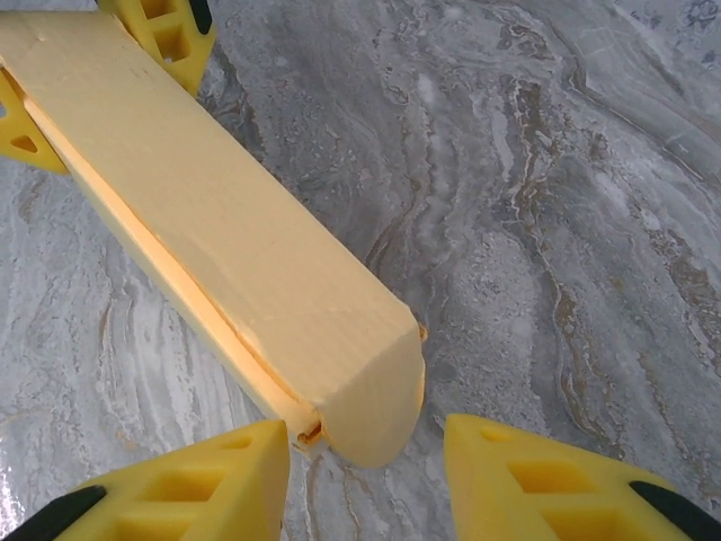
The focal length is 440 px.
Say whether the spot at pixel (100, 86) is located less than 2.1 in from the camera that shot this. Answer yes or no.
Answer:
No.
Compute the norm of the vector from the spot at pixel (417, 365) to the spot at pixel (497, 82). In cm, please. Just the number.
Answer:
31.7
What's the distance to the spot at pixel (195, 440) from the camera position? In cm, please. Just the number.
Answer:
20.5
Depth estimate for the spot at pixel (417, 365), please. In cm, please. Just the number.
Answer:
11.0
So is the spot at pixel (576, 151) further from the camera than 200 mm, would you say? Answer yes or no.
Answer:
Yes.
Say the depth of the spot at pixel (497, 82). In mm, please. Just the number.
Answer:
355
